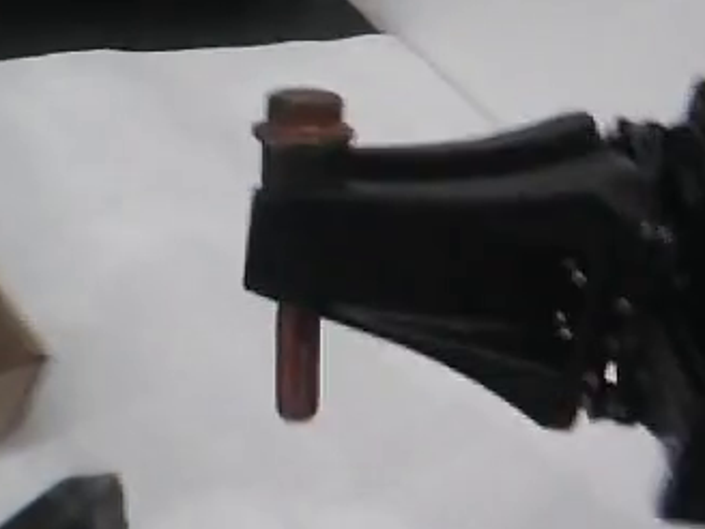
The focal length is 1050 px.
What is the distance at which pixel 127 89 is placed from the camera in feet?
2.07

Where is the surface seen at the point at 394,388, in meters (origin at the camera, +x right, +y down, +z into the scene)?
(0.022, 0.065, 0.556)

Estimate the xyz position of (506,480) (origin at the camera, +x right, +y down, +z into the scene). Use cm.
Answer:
(8.0, 11.3, 54.7)

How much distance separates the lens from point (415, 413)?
55.0 centimetres

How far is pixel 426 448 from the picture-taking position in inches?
21.08

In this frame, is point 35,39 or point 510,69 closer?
point 35,39

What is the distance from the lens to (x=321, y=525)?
470 mm

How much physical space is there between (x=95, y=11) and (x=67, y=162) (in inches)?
6.63

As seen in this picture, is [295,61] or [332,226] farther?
[295,61]

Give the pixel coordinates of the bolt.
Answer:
(295, 360)

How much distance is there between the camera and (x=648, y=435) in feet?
2.09

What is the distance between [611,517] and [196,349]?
0.799 feet

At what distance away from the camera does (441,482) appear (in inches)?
20.59

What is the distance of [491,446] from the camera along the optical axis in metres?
0.56

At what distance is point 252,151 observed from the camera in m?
0.65

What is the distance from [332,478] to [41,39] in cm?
32.3

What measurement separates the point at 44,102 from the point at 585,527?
1.211 feet

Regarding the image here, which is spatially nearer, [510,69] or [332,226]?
[332,226]
